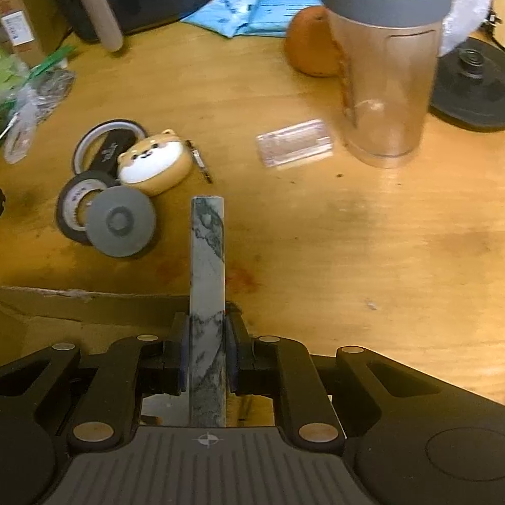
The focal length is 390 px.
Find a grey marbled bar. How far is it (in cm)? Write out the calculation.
Pixel: (208, 255)
Edge pixels: (189, 311), (225, 311)
Size in the image = 225 - 189 = 36 px
True size: about 1.1 cm
Distance from the camera = focal length * true size / size in the image = 390 * 1.1 / 36 = 11.9 cm
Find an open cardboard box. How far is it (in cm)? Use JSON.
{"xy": [33, 319], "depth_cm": 33.6}
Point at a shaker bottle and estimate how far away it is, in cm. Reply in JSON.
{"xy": [386, 44], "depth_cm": 19.7}
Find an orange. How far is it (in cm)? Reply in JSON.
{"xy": [310, 41], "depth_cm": 34.1}
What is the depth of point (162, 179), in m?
0.338
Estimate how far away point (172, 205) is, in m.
0.357
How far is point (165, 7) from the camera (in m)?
0.500
